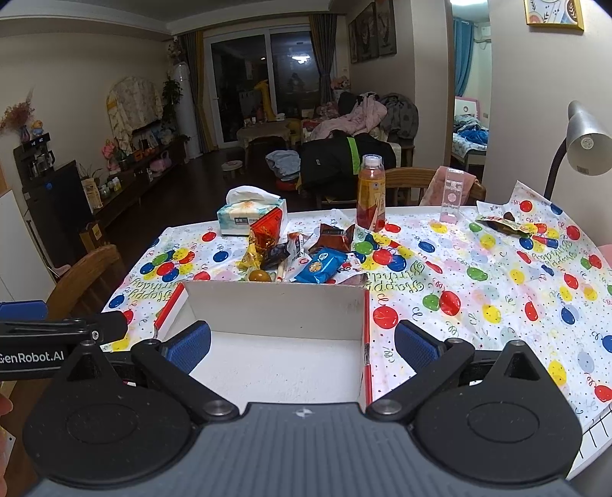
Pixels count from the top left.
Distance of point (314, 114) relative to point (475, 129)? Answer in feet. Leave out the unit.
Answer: 8.5
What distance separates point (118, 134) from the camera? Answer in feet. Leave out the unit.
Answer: 9.0
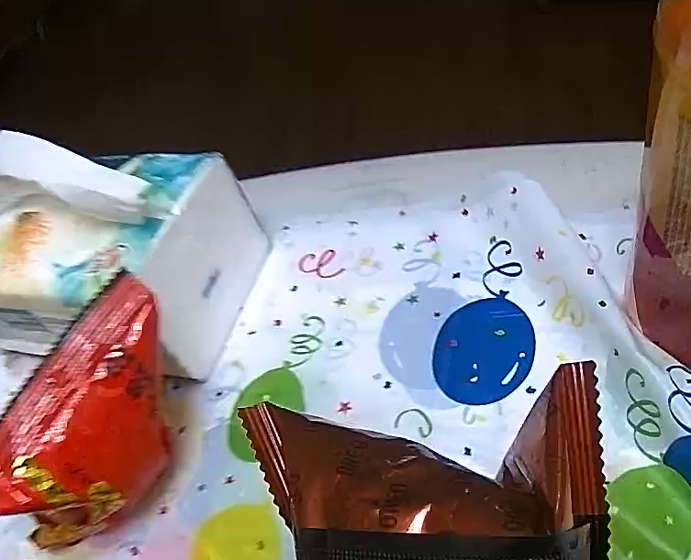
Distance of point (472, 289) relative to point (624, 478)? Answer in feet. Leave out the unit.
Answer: 0.4
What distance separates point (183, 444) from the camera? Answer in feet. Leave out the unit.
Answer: 1.0
